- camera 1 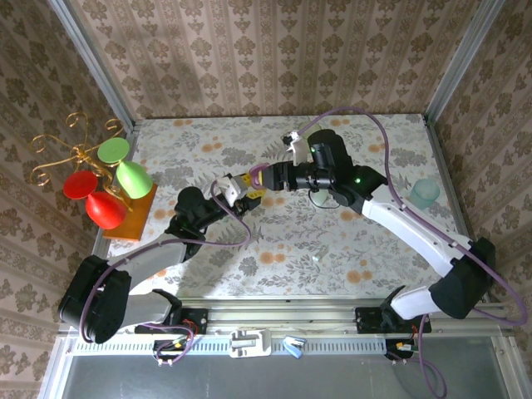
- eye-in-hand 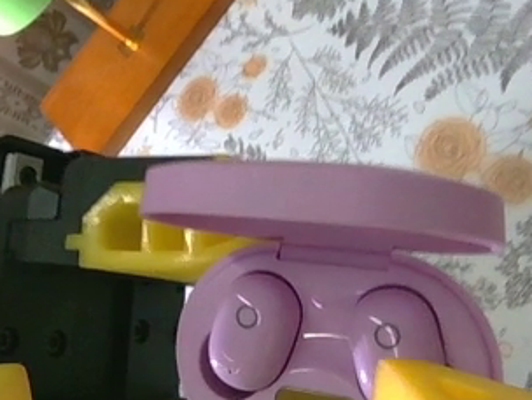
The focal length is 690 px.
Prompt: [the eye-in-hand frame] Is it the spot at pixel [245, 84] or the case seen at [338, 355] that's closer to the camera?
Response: The case seen at [338, 355], by the look of it.

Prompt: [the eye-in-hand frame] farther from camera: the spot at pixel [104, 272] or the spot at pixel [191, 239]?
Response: Looks like the spot at pixel [104, 272].

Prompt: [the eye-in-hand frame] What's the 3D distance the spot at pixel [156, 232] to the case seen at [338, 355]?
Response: It comes to 1.9 inches.

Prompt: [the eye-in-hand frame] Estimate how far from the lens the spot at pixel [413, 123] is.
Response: Looks like 17.1 inches.

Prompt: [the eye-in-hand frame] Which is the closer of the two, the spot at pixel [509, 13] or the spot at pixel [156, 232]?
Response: The spot at pixel [156, 232], it seems.

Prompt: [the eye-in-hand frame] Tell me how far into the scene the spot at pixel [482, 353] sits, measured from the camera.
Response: About 4.7 inches from the camera.

